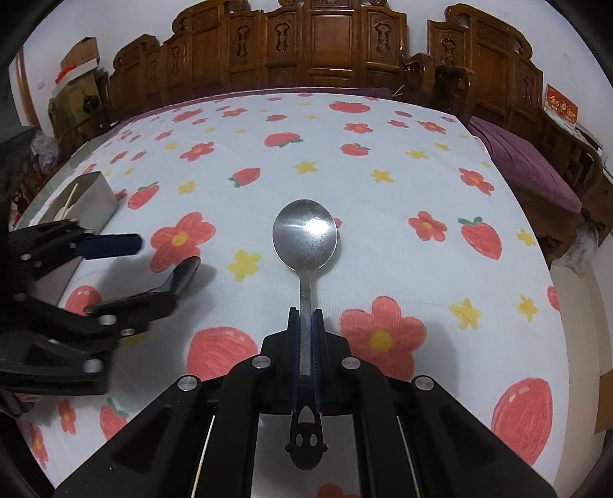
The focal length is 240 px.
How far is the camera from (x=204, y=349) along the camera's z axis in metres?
0.13

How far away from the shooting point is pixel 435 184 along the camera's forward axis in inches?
8.77

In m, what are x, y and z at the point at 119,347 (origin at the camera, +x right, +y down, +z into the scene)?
(-0.141, 0.067, 0.128)

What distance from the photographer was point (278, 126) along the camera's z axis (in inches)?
12.83

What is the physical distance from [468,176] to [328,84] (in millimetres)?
978

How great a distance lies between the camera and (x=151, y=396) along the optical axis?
0.360ft

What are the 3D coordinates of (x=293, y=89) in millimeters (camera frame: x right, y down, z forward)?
(-53, -778, 883)

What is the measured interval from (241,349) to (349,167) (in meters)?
0.21

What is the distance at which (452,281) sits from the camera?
0.495ft

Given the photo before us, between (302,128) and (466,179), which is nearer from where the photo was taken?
(466,179)

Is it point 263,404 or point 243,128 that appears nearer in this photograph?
point 263,404

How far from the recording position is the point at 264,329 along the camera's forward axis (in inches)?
5.50

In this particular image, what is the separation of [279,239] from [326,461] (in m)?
0.14

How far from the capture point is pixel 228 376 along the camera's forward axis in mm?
71

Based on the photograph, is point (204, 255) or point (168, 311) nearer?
point (168, 311)

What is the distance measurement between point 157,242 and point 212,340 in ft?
0.38

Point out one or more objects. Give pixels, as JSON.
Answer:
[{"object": "purple cushioned bench", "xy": [525, 169]}]

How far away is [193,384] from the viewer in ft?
0.21
